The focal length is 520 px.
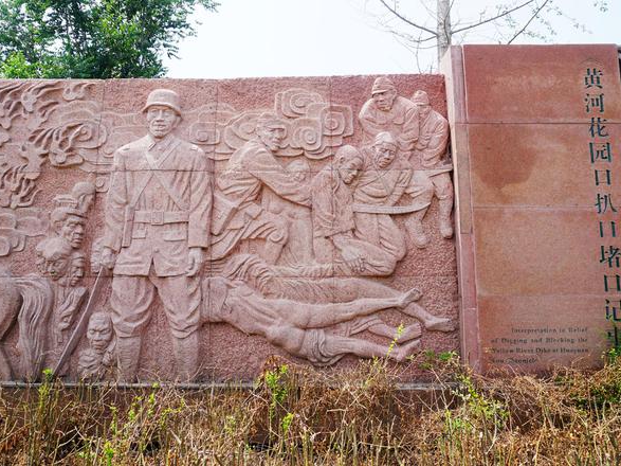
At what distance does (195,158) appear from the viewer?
16.1 feet

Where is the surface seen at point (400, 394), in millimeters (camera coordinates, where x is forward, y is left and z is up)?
(4227, -737, -1322)

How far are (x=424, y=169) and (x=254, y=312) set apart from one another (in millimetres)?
2096

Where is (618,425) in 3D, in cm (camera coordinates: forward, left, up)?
(346, -206, -129)

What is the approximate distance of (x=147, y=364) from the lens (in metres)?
4.63

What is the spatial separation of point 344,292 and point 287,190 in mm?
1100

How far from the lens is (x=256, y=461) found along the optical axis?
120 inches

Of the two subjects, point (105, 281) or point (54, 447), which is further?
point (105, 281)

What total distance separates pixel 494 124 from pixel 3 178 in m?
4.73

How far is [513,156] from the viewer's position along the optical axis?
474 cm

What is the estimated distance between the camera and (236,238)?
15.8ft

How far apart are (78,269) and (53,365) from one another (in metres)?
0.89

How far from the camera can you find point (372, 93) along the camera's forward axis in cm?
507

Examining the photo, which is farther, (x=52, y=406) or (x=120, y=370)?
(x=120, y=370)

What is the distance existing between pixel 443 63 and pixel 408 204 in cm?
154

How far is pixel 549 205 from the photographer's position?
4.66 m

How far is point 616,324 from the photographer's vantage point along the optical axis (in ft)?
14.6

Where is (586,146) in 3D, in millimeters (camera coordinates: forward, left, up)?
(4753, -2544, 795)

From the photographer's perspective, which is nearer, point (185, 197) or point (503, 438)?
point (503, 438)

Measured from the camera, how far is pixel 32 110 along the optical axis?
5.13 m

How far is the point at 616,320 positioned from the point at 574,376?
0.75 metres
